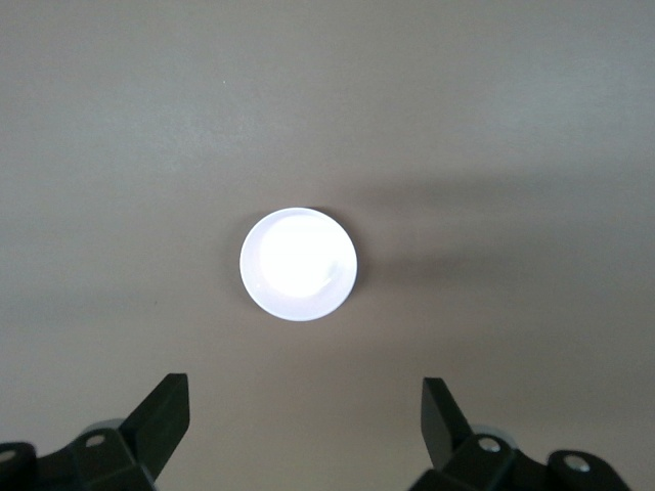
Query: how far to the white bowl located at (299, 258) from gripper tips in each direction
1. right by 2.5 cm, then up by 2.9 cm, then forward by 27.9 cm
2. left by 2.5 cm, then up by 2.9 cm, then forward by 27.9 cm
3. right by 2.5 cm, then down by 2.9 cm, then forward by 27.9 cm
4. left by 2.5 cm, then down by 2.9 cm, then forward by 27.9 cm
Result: 2
